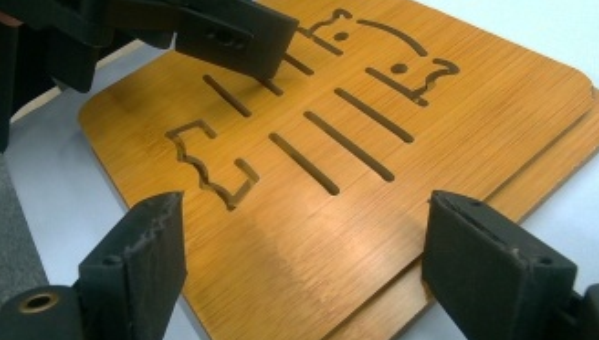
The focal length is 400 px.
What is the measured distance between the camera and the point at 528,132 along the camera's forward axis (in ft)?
0.417

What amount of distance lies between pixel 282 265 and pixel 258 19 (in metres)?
0.083

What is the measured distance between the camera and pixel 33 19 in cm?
11.0

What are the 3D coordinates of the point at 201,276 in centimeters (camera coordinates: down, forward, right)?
(3.1, 11.3, -2.9)

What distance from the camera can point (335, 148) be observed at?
0.134 meters

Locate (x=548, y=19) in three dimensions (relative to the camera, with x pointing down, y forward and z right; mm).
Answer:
(-61, 173, 101)

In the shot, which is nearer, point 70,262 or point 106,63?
point 70,262

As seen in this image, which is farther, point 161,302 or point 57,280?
point 57,280

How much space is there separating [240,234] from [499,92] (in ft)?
0.320

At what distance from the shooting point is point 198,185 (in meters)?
0.134

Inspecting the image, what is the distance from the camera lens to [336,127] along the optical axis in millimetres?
140

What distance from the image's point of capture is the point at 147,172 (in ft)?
0.462

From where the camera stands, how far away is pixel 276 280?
0.358 feet

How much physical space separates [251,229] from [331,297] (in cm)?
3.2

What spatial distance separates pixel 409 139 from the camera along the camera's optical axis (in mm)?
133

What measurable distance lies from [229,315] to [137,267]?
4.6 cm

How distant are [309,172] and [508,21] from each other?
114 mm

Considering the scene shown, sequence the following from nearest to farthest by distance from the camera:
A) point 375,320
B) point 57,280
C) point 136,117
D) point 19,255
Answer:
1. point 375,320
2. point 57,280
3. point 136,117
4. point 19,255

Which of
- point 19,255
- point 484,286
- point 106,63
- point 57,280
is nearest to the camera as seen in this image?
point 484,286

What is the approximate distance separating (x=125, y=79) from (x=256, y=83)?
6.4 cm

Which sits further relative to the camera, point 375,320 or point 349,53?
point 349,53

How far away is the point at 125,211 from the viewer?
0.143 m

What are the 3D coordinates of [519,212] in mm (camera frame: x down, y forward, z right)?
(11, 105, 56)
